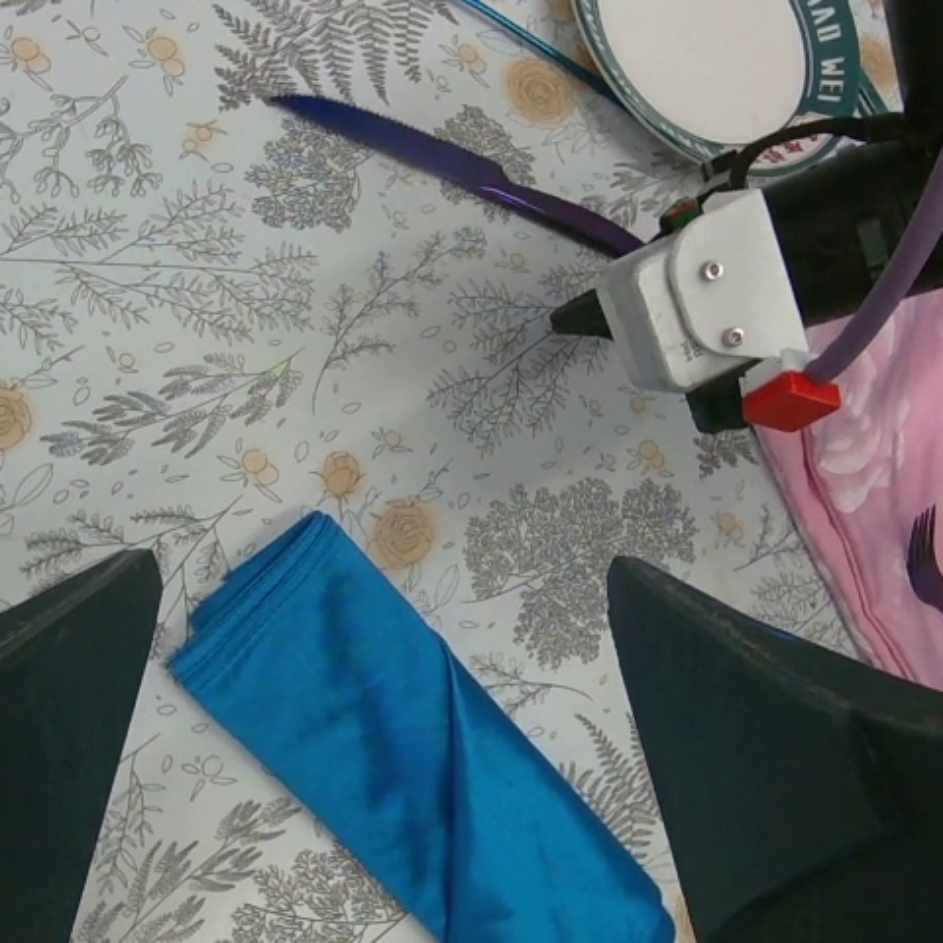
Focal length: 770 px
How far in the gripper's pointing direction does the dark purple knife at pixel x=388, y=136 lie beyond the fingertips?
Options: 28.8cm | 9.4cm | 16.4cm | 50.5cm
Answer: 28.8cm
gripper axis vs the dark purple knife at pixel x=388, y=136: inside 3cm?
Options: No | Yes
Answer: No
